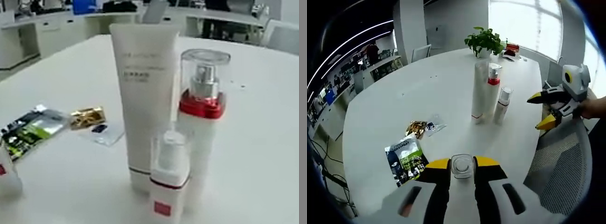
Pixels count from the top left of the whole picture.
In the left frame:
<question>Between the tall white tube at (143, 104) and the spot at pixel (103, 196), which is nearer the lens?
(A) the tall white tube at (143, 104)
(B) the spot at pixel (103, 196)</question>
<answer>A</answer>
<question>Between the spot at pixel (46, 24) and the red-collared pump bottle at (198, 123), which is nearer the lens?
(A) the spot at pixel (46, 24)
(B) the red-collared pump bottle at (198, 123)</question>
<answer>B</answer>
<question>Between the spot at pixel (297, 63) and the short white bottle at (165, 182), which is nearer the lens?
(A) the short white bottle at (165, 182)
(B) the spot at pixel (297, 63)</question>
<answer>A</answer>
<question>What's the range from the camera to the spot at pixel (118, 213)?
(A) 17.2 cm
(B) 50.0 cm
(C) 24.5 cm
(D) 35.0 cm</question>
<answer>C</answer>
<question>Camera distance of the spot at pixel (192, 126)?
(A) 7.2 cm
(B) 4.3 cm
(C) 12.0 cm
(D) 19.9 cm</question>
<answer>D</answer>
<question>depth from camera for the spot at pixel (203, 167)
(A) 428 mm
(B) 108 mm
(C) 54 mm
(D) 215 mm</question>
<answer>D</answer>
